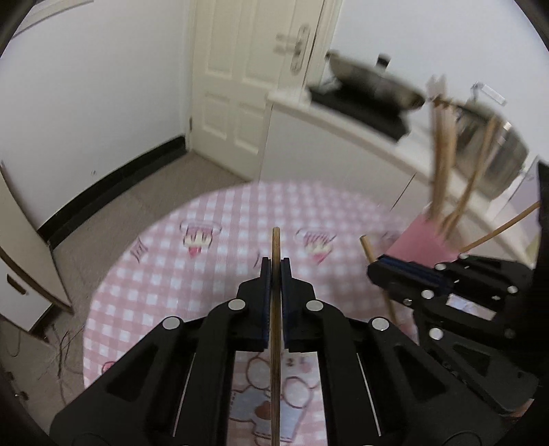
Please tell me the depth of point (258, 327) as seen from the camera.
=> around 7.2cm
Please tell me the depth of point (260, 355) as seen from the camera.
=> around 16.8cm
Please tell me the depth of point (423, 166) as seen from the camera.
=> around 38.4cm
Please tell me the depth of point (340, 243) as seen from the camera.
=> around 28.0cm
